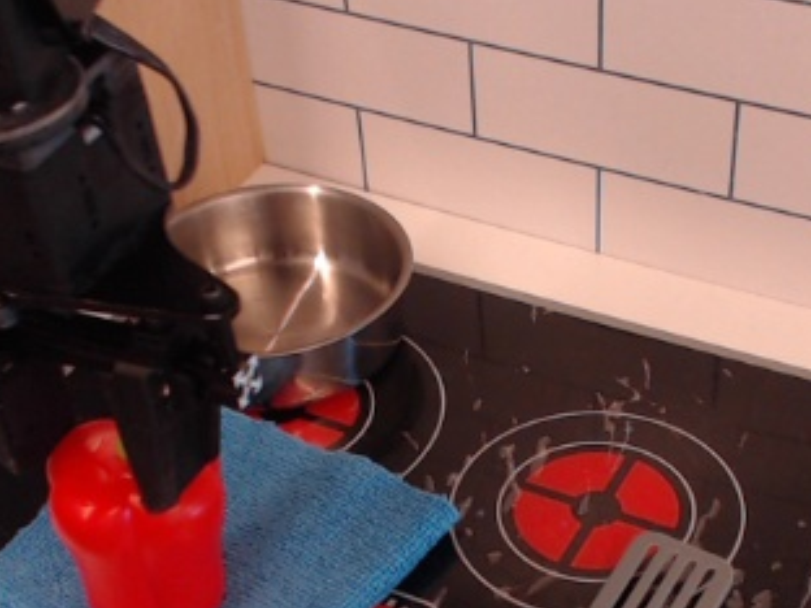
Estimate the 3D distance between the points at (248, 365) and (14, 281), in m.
0.057
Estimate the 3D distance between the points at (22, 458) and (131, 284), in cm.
7.9
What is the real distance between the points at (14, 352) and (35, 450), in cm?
3.0
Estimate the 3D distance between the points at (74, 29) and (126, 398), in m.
0.085
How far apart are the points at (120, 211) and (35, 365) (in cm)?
6.2
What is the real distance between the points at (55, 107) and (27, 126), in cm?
0.8
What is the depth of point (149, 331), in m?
0.373
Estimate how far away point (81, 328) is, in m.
0.387
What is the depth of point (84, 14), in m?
0.341
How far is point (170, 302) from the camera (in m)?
0.362
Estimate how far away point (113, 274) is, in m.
0.371
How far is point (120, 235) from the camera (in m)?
0.379
